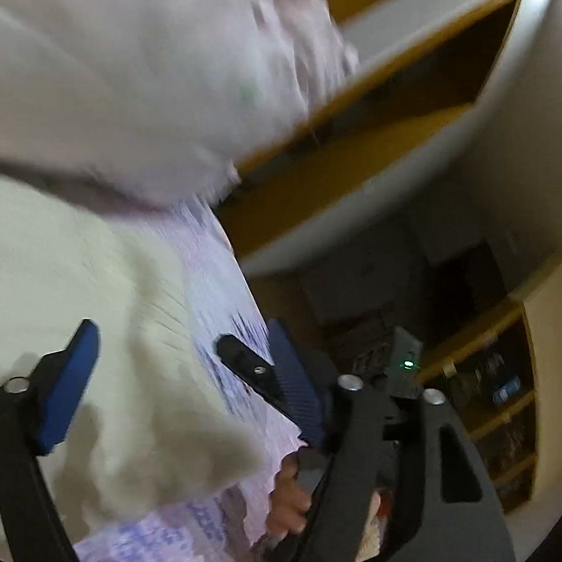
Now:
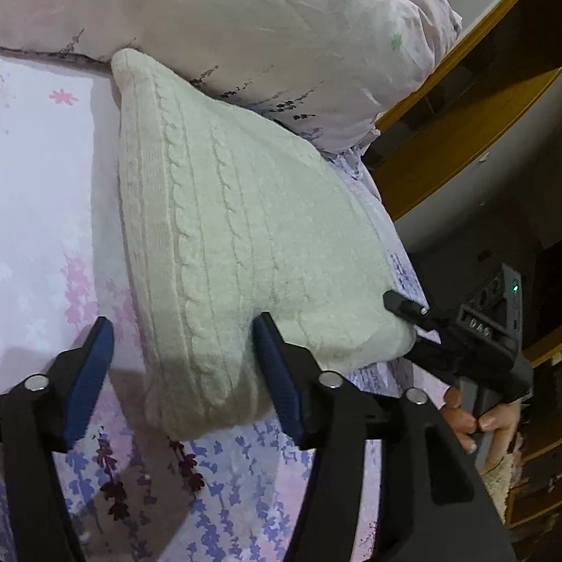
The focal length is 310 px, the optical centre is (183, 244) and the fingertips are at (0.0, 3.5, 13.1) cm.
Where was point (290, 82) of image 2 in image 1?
[91, 148]
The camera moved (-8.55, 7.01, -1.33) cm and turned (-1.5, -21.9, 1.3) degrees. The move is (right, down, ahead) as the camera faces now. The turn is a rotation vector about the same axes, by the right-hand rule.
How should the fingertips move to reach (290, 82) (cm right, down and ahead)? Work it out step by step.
Same point in image 1: (91, 148)
Lens distortion: too large to triangulate
Depth by eye: about 25.1 cm
Right of the camera: about 10.0 cm
Down from the camera: about -15.3 cm
Offset = (right, down, depth) - fingertips = (10.0, -15.3, 25.1) - (0.0, 3.5, 13.1) = (10.0, -18.8, 12.0) cm
If I closed now, would that point be between the fingertips? no
